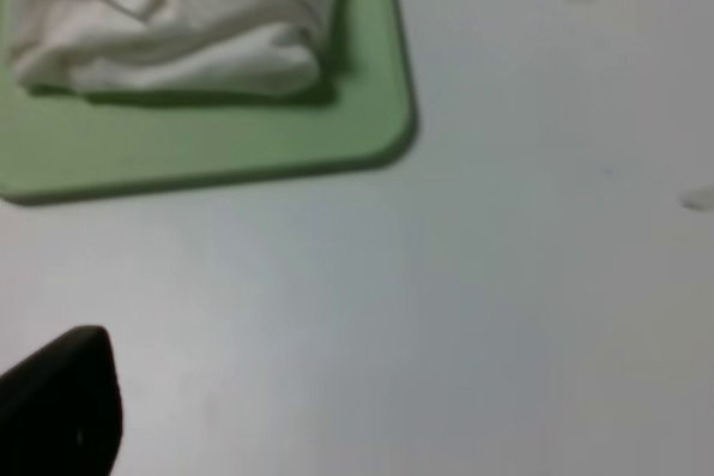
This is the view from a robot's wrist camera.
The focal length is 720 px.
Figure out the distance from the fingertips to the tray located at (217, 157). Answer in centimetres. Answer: 32.8
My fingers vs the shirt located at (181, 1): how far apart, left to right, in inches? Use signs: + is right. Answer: -4.5
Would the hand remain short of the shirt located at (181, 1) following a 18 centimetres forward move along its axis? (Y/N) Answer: Y.
